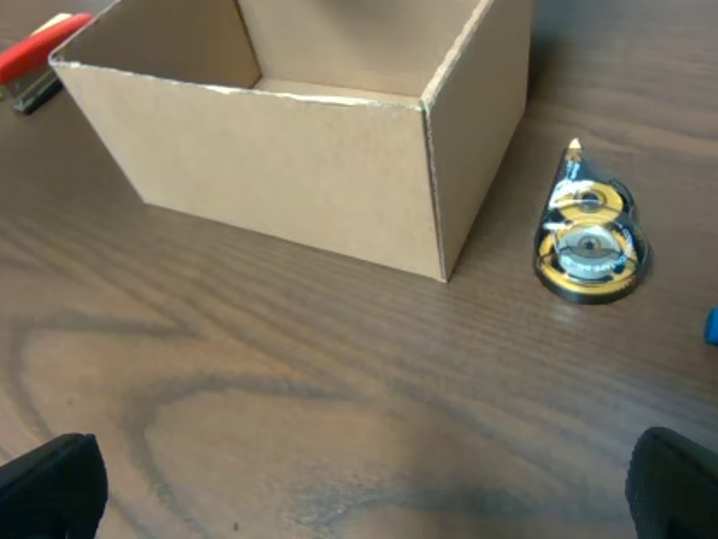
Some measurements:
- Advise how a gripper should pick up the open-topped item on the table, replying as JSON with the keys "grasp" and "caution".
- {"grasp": "pinch one of the upright walls near its top edge", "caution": "use light force so the thin cardboard doesn't bend or crush"}
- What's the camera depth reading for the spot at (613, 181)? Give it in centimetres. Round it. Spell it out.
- twenty-seven centimetres
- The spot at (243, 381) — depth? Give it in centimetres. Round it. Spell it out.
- twenty-five centimetres
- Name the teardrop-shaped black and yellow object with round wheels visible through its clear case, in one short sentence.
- It looks like a correction tape dispenser.
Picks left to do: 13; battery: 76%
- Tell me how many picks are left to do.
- 13 picks
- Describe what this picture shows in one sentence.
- An open cardboard box sits on a dark wood-grain table with a correction tape dispenser to its right, a partly visible red item at the upper left, a bit of something blue at the right edge, and dark gripper fingertips in the lower corners.
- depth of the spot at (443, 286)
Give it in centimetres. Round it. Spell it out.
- twenty-six centimetres
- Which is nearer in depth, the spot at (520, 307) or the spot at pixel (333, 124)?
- the spot at pixel (333, 124)
